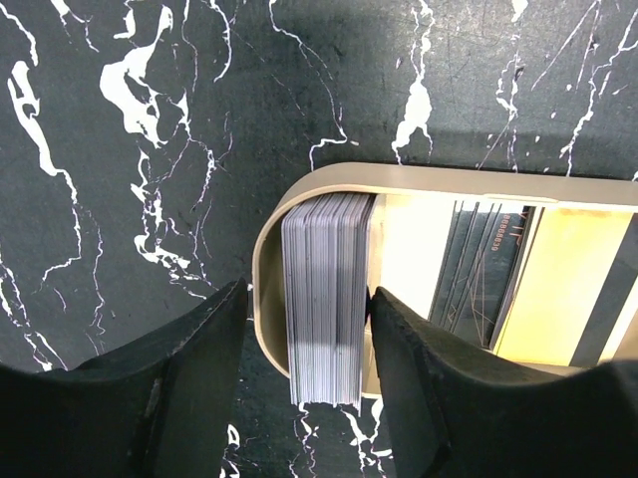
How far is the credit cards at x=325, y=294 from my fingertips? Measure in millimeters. 16 mm from the fingertips.
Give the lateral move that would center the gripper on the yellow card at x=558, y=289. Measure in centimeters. Something like 11.6 cm right.
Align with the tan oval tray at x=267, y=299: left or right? Easy: left.
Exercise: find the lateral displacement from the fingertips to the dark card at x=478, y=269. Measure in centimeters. 8.2 cm right or so.
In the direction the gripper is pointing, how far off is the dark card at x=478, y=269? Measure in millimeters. Approx. 29 mm.
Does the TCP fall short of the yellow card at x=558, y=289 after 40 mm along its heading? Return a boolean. false
